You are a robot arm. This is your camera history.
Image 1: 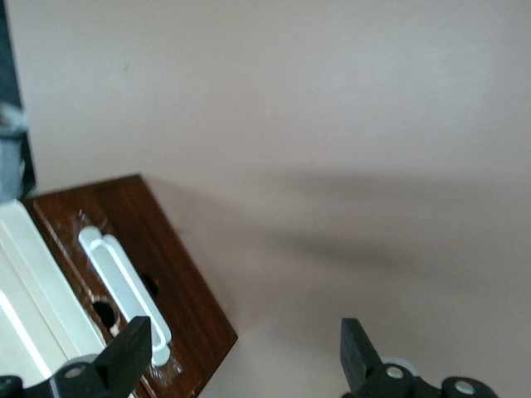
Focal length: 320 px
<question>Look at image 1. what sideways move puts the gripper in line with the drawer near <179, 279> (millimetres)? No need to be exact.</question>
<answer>132 millimeters left</answer>
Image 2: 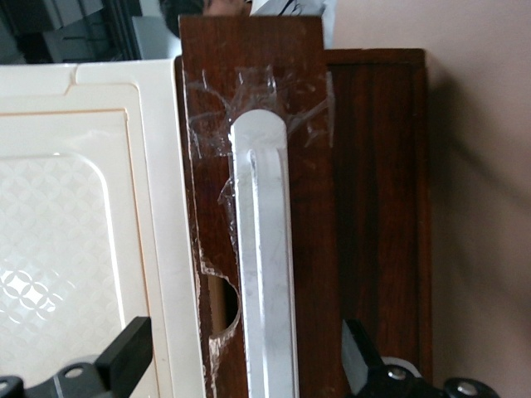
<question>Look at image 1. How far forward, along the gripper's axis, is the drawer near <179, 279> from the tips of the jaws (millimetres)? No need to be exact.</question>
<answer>approximately 351 millimeters</answer>
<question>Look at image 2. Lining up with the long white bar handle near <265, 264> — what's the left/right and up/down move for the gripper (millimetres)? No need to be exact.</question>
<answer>11 millimeters right, 28 millimeters up</answer>
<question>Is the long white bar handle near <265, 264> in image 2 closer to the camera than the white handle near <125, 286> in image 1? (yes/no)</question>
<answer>yes</answer>
